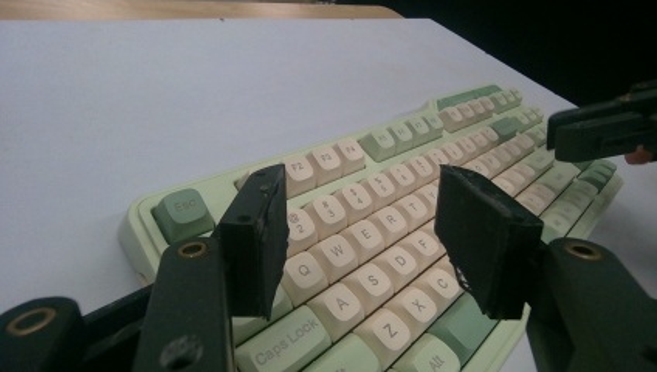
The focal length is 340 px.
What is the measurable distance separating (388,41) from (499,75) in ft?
0.557

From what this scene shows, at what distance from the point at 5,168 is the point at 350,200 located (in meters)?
0.172

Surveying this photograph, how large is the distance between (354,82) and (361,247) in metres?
0.225

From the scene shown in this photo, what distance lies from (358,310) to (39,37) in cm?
30.1

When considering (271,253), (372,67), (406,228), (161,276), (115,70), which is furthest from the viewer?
(372,67)

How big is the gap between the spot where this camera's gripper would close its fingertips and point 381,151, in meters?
0.096

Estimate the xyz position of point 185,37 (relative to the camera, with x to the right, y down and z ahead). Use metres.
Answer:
(-0.132, -0.136, 0.307)

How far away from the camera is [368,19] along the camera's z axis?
49.8cm

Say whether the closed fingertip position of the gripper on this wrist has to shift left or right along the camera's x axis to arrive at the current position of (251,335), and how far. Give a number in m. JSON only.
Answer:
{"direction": "left", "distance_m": 0.037}

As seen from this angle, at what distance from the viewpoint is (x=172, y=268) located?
0.214ft

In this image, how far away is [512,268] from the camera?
2.96 inches

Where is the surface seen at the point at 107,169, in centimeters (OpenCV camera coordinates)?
(-12.1, -0.9, 18.3)

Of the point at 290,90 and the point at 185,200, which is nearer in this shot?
the point at 185,200

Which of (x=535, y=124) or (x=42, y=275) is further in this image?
(x=535, y=124)

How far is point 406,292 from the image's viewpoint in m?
0.145

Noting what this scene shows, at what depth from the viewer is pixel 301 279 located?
0.132m

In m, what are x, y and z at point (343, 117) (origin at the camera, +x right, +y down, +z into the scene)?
(0.012, -0.059, 0.285)

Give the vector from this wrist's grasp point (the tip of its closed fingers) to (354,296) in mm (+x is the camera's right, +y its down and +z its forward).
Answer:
(0, 42, 22)

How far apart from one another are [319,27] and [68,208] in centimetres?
35.0

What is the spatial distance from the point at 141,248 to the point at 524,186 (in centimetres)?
23.7

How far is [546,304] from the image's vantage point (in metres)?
0.069

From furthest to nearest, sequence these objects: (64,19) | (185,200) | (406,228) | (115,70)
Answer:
(64,19) > (115,70) > (406,228) > (185,200)

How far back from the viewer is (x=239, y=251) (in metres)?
0.074

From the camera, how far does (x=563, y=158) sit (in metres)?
0.203

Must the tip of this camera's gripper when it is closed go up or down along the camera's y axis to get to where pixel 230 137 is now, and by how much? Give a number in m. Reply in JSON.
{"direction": "up", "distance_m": 0.035}

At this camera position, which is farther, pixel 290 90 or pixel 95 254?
pixel 290 90

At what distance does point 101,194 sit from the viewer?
0.561 feet
